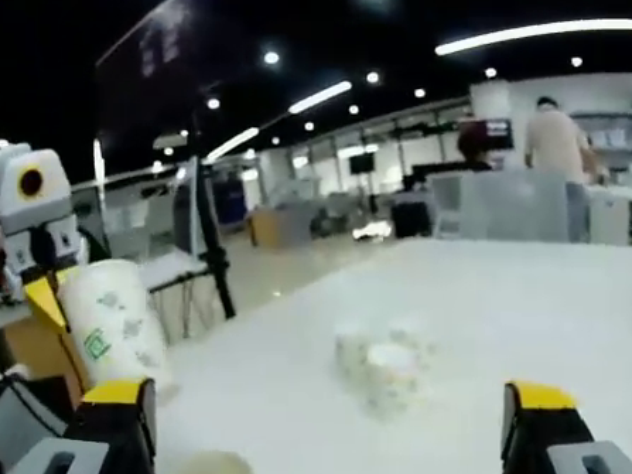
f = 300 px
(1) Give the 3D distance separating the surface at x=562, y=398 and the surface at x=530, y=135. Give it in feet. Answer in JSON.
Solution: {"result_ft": 8.1}
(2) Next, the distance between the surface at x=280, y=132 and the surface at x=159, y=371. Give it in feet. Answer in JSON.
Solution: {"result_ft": 19.9}
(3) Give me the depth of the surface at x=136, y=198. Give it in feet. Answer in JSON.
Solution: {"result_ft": 17.7}
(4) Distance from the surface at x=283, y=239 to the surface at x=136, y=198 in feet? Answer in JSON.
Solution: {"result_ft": 10.7}
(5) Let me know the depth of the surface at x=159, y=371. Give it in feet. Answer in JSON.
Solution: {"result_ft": 0.5}
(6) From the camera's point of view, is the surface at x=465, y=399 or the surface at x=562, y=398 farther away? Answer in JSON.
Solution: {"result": "surface at x=465, y=399"}
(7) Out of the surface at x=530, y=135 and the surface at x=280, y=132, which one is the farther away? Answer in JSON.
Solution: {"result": "surface at x=280, y=132"}
